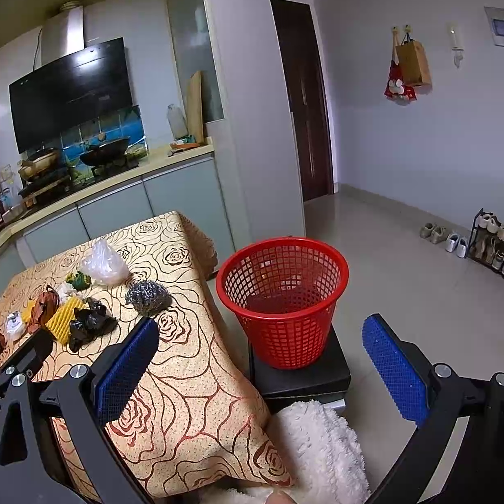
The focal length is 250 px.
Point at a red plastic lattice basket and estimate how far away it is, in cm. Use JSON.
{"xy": [283, 287], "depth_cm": 51.8}
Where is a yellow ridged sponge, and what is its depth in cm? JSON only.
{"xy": [59, 322], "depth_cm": 29.0}
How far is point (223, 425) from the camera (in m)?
0.190
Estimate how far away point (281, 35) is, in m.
1.597
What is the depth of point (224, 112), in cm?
93.7
